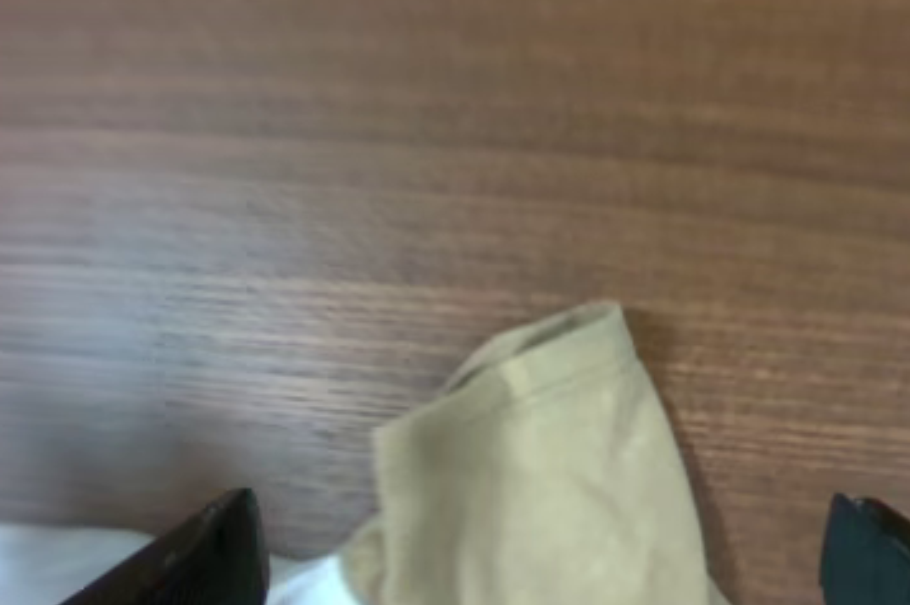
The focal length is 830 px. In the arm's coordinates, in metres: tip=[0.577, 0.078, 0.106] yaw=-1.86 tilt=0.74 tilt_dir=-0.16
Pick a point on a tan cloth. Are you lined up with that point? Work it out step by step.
Tan cloth: at (524, 560)
Going straight down, the gripper lands at: (620, 510)
Offset right in the image ≈ -0.023 m
Offset up in the image ≈ -0.012 m
Image right, in the arm's axes = (cos(yaw), sin(yaw)) = (cos(-1.86), sin(-1.86)) = (-0.285, -0.958)
Image up, in the arm's axes = (-sin(yaw), cos(yaw)) = (0.958, -0.285)
Move = offset right × image right + offset up × image up = -0.023 × (-0.285, -0.958) + (-0.012) × (0.958, -0.285) = (-0.005, 0.025) m
New position = tip + move = (0.577, 0.078) + (-0.005, 0.025) = (0.572, 0.103) m
Length of the move = √((-0.005)² + 0.025²) = 0.025 m
Lined up (within 0.02 m)? 0.025 ≥ 0.02, so no
